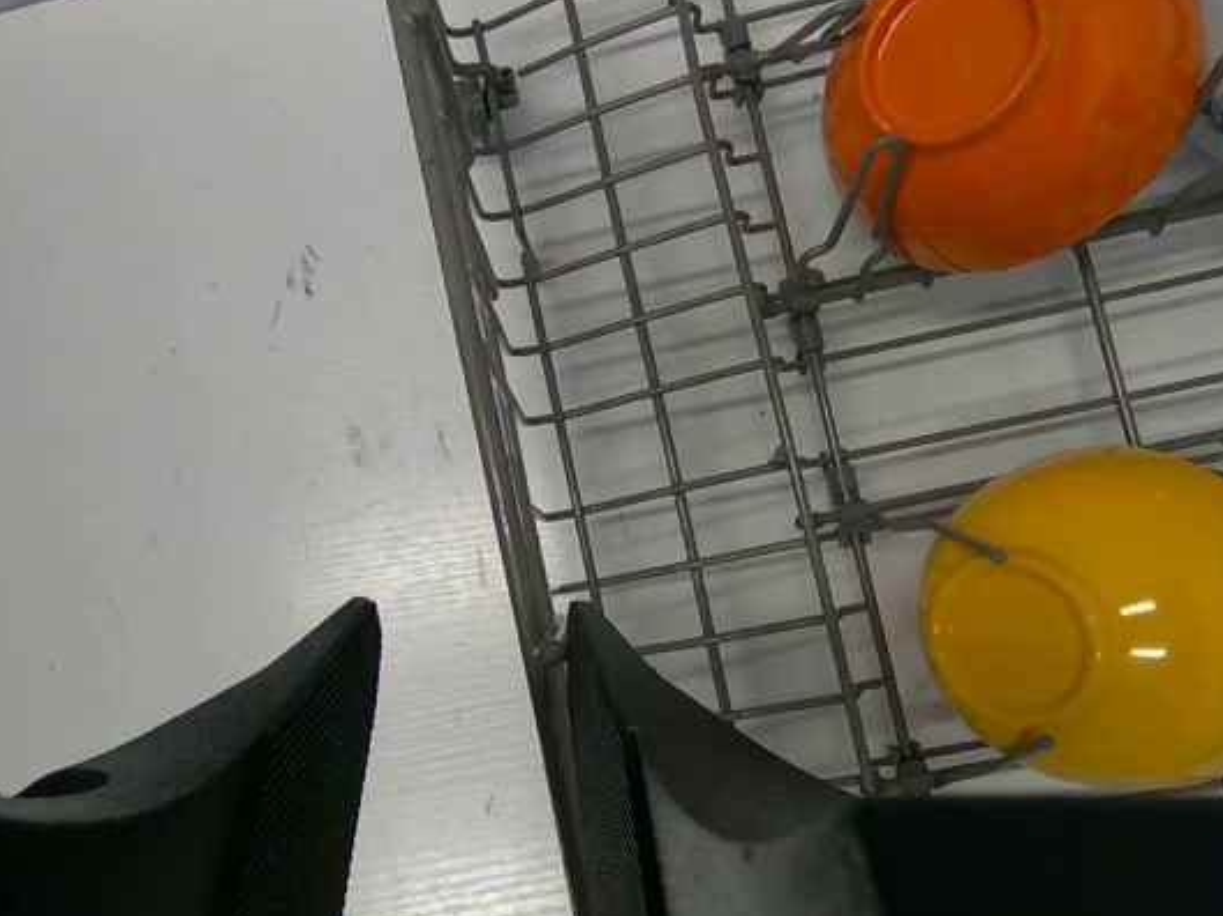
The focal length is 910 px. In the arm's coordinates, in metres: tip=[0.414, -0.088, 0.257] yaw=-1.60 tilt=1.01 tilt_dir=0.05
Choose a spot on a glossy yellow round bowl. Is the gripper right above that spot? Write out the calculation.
Glossy yellow round bowl: at (1101, 641)
Where the gripper would land: (558, 624)
Offset right in the picture ~ 0.160 m
Offset up in the picture ~ -0.003 m
Picture right, in the arm's axes = (cos(yaw), sin(yaw)) = (cos(-1.60), sin(-1.60)) = (-0.029, -1.000)
Picture up, in the arm's axes = (-sin(yaw), cos(yaw)) = (1.000, -0.029)
Move = offset right * picture right + offset up * picture up = 0.160 * (-0.029, -1.000) + (-0.003) * (1.000, -0.029) = (-0.008, -0.160) m
New position = tip + move = (0.414, -0.088) + (-0.008, -0.160) = (0.406, -0.248) m
Length of the move = sqrt((-0.008)**2 + (-0.160)**2) = 0.160 m
Lined up (within 0.02 m)? 0.160 >= 0.02, so no
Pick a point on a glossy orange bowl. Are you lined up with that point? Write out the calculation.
Glossy orange bowl: at (1034, 75)
Where the gripper would land: (558, 624)
Offset right in the picture ~ 0.145 m
Offset up in the picture ~ 0.159 m
Picture right, in the arm's axes = (cos(yaw), sin(yaw)) = (cos(-1.60), sin(-1.60)) = (-0.029, -1.000)
Picture up, in the arm's axes = (-sin(yaw), cos(yaw)) = (1.000, -0.029)
Move = offset right * picture right + offset up * picture up = 0.145 * (-0.029, -1.000) + 0.159 * (1.000, -0.029) = (0.155, -0.150) m
New position = tip + move = (0.414, -0.088) + (0.155, -0.150) = (0.569, -0.238) m
Length of the move = sqrt(0.155**2 + (-0.150)**2) = 0.216 m
Lined up (within 0.02 m)? 0.216 >= 0.02, so no
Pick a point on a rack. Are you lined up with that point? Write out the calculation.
Rack: at (736, 410)
Where the gripper would land: (558, 624)
Offset right in the picture ~ 0.075 m
Offset up in the picture ~ 0.090 m
Picture right, in the arm's axes = (cos(yaw), sin(yaw)) = (cos(-1.60), sin(-1.60)) = (-0.029, -1.000)
Picture up, in the arm's axes = (-sin(yaw), cos(yaw)) = (1.000, -0.029)
Move = offset right * picture right + offset up * picture up = 0.075 * (-0.029, -1.000) + 0.090 * (1.000, -0.029) = (0.088, -0.078) m
New position = tip + move = (0.414, -0.088) + (0.088, -0.078) = (0.502, -0.166) m
Length of the move = sqrt(0.088**2 + (-0.078)**2) = 0.118 m
Lined up (within 0.02 m)? 0.118 >= 0.02, so no
